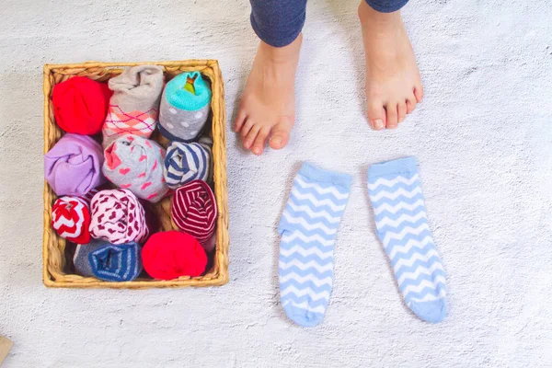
### is the gray rolled sock located at [133, 103] closer than 80 cm to the camera
no

### What's the z-distance of the teal rolled sock located at [185, 107] from the camera, in centimetres? Leave out the unit.
108.4

### What's the length of the vector from the gray rolled sock located at [133, 103] to the teal rolled sock located at [185, 107], in centimetres? Leave out the unit.
6.6

### Work out how far the wicker basket is from the camera's viewpoint. (Unit: centimetres) Leave out the unit.
115.8

### Let me know the depth of the light blue chevron sock located at [408, 236]. (Unit: centimetres) Leave out the unit.
115.9

### Is it the surface at [121, 212] or the surface at [50, 32] that's closer to the camera?
surface at [121, 212]

### So how far away from us is the surface at [366, 92] in this picture, in centimetres? Leave out the unit.
121.0

